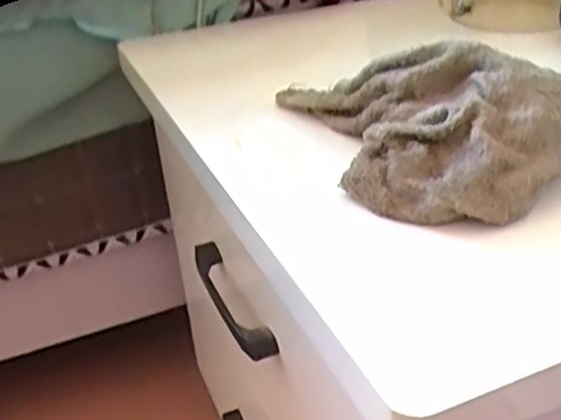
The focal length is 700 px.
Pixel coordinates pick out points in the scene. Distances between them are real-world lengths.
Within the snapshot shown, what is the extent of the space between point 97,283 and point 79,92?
24.2 centimetres

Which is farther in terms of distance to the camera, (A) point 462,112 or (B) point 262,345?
(B) point 262,345

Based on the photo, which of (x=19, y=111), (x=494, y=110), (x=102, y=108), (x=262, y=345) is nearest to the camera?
(x=494, y=110)

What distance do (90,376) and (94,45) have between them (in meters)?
0.38

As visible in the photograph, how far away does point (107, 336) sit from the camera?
2.555 ft

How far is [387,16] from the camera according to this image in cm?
71.2

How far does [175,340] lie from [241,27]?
1.187 ft

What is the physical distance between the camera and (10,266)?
0.68 metres

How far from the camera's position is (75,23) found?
544 millimetres

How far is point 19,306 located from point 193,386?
21.1 cm

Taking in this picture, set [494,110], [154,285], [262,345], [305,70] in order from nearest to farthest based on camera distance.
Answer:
[494,110]
[262,345]
[305,70]
[154,285]

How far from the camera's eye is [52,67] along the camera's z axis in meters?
0.50

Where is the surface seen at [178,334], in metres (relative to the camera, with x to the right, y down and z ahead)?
(-0.114, 0.139, 0.785)

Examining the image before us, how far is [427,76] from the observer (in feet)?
1.16

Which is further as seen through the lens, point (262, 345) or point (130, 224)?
point (130, 224)

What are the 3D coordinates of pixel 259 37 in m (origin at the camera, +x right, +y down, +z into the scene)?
(-0.019, -0.156, 0.631)

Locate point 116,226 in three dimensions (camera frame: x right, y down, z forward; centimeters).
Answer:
(-16.1, 1.6, 69.2)

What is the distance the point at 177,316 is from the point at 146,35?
337 millimetres

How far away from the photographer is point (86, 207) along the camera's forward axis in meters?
0.65

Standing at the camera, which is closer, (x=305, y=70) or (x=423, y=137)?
(x=423, y=137)

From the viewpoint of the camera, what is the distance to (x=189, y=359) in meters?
0.79

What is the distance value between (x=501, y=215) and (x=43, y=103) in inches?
14.30

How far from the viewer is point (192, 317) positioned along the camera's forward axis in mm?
763
